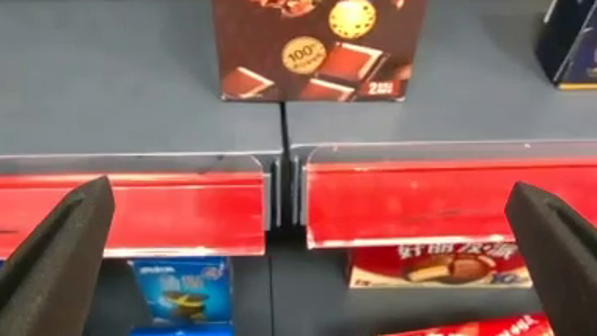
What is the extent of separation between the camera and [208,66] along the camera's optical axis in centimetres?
27.9

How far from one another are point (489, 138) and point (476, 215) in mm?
36

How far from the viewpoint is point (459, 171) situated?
9.32 inches

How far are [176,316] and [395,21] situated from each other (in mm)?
450

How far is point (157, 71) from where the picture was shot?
0.275m

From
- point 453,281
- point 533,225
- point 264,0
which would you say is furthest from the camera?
point 453,281

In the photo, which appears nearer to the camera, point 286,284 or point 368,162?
point 368,162

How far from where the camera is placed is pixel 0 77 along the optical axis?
0.876 ft

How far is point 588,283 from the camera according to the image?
0.306 ft

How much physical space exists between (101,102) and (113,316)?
0.415m

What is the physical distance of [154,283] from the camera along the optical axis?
528mm

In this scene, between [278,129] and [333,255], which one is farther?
[333,255]

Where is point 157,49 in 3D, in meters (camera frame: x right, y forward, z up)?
(-0.078, 0.287, 0.065)

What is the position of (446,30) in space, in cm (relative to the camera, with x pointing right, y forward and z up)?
(8.3, 30.0, 7.7)

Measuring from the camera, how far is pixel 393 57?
0.243 meters

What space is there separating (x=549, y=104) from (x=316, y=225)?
0.129 metres

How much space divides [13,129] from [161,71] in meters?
0.079

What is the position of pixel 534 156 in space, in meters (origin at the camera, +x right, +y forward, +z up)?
(0.109, 0.242, 0.005)

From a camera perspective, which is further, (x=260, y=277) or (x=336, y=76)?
(x=260, y=277)

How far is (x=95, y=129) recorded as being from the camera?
9.59 inches

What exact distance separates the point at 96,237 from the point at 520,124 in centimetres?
20.6

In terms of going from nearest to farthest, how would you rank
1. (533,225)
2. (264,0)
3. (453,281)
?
(533,225)
(264,0)
(453,281)

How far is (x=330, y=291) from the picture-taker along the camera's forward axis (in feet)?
2.035
